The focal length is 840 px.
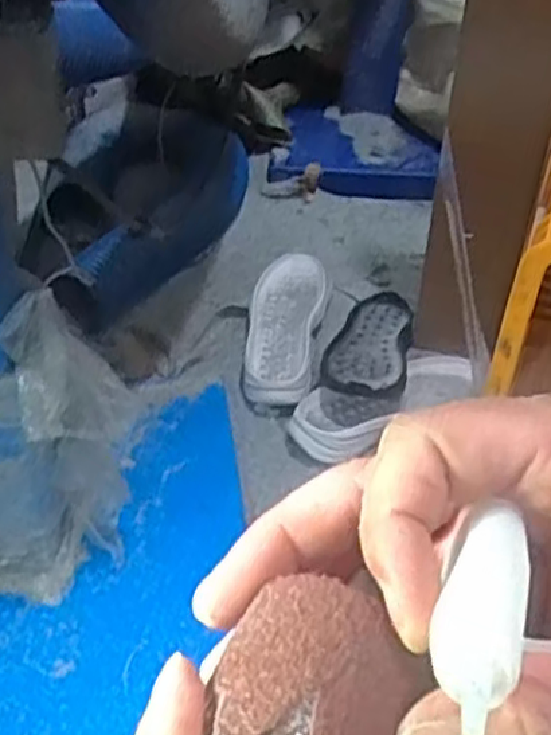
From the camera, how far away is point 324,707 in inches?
6.75

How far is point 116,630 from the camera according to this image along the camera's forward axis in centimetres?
82.3

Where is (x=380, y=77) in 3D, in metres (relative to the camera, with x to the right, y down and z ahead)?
(0.195, -0.535, 1.520)

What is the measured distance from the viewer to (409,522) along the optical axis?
18.5cm

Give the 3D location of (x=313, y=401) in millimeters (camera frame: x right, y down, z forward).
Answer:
(47, 41, 1065)

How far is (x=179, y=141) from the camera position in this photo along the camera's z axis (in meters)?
1.413

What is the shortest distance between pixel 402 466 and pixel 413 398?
936 millimetres

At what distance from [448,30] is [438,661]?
1.485m

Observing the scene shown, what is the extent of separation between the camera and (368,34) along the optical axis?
1433mm

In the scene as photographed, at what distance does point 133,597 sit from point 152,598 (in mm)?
19

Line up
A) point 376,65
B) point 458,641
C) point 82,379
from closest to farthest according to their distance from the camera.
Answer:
point 458,641
point 82,379
point 376,65

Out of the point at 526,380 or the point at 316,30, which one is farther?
the point at 316,30

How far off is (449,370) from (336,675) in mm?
983

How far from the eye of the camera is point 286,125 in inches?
58.83

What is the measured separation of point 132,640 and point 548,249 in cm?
52.1

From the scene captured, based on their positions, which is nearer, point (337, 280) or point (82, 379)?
point (82, 379)

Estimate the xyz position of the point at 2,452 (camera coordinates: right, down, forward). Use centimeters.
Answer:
(-23.7, 7.3, 73.6)

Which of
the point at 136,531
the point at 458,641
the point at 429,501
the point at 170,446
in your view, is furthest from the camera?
the point at 170,446

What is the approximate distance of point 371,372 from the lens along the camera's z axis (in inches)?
41.51

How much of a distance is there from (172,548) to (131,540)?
0.148 feet

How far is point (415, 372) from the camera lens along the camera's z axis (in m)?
1.140

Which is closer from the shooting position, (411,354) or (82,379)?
(82,379)

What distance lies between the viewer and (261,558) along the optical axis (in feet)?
0.675
